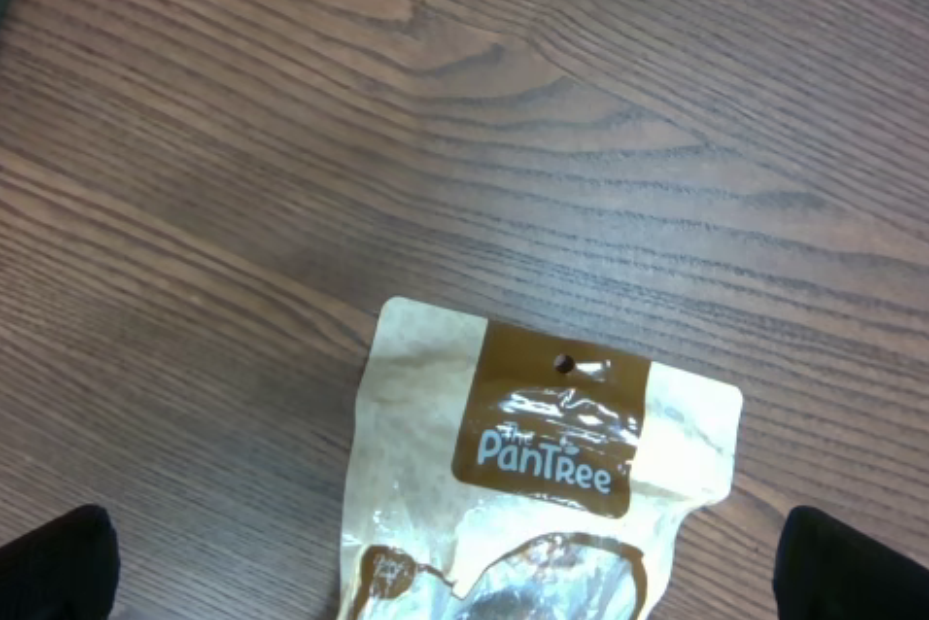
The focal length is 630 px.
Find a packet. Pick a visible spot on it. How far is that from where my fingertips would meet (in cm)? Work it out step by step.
Where the fingertips would meet: at (431, 542), depth ≈ 9.5 cm
Packet: at (541, 455), depth ≈ 24.4 cm
Ahead = object depth − fingertip depth = 24.4 − 9.5 = 14.9 cm
Right of the fingertips ≈ 4.1 cm
Down from the fingertips ≈ 1.9 cm
Straight-line distance = √(ahead² + right² + down²) = √(14.9² + 4.1² + 1.9²) = 15.6 cm
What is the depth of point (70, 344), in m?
0.27
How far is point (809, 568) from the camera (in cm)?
8.2
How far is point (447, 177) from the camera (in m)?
0.26
